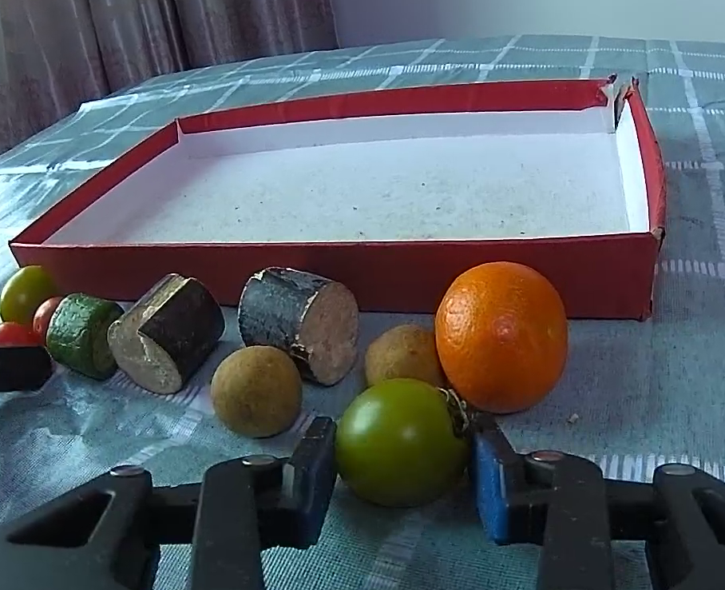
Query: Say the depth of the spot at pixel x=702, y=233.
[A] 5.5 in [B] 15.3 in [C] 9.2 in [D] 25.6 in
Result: C
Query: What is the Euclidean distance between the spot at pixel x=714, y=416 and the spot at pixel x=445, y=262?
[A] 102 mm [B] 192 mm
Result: A
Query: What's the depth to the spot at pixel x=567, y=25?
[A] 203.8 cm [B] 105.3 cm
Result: B
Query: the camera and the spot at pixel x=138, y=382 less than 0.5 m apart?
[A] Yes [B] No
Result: A
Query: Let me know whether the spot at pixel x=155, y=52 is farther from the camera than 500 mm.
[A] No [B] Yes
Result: B
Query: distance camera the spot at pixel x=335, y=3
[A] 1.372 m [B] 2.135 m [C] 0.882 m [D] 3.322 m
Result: A
